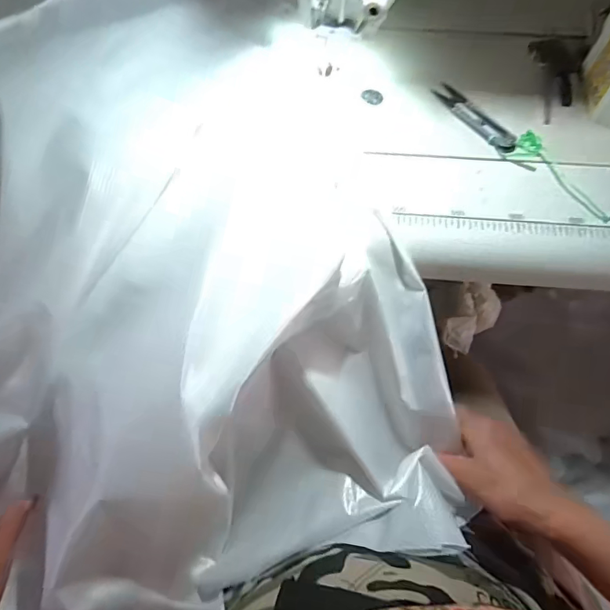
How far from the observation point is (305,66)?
43.6 cm

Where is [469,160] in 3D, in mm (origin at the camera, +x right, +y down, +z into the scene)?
(148, -129, 406)

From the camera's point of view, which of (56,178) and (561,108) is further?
(561,108)

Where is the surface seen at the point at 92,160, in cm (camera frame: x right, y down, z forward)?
(-15.2, -10.3, 32.4)

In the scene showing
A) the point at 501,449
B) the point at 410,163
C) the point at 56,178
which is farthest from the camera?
the point at 410,163

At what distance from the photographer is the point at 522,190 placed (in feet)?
1.29

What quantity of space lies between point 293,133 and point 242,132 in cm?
4.7

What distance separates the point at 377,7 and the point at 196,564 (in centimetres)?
46.5

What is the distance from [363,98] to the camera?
43.8 centimetres

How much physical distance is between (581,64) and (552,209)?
17.8 centimetres

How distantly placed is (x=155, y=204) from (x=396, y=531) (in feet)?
1.03

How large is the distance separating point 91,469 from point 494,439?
0.999 ft

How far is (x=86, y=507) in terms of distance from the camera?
11.49 inches

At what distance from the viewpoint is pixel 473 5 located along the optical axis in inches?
18.68

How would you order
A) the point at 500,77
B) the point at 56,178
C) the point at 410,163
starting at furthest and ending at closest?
the point at 500,77, the point at 410,163, the point at 56,178

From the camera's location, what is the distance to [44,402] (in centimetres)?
35.7

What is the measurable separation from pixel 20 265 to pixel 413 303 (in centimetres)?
30.5

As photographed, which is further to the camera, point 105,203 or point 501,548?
point 501,548

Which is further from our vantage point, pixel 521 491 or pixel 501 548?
pixel 501 548

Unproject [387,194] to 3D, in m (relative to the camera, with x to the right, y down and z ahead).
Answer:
(0.070, -0.094, 0.386)

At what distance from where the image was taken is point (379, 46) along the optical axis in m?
0.46

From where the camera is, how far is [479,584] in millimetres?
330

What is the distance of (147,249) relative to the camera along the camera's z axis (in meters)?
0.34
